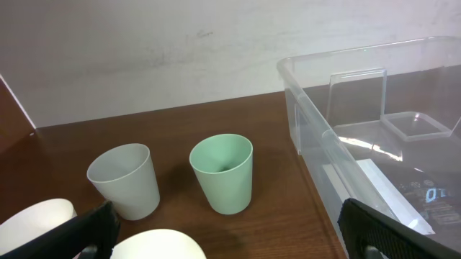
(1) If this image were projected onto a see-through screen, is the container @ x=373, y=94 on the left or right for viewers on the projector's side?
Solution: Right.
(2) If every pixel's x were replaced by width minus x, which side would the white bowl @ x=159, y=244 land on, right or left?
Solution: Right.
